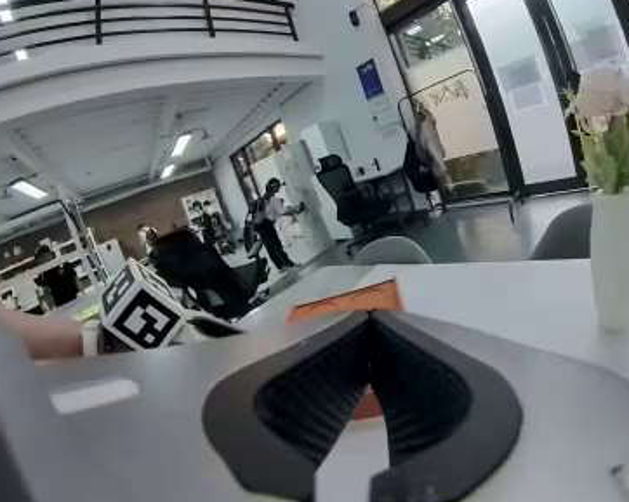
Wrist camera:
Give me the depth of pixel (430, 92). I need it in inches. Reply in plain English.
Looking through the camera, pixel (430, 92) is about 91.1 inches away.
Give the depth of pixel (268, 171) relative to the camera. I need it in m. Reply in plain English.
Measured from the camera, pixel (268, 171) is 4.438 meters away.
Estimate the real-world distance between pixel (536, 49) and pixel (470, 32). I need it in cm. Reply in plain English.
The real-world distance between pixel (536, 49) and pixel (470, 32) is approximately 70.0 centimeters.
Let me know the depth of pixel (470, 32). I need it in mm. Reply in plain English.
Pixel (470, 32) sits 1678 millimeters from the camera.
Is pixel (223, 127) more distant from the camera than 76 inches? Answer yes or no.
Yes.
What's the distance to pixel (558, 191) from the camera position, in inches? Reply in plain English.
The camera is separated from pixel (558, 191) by 73.5 inches.
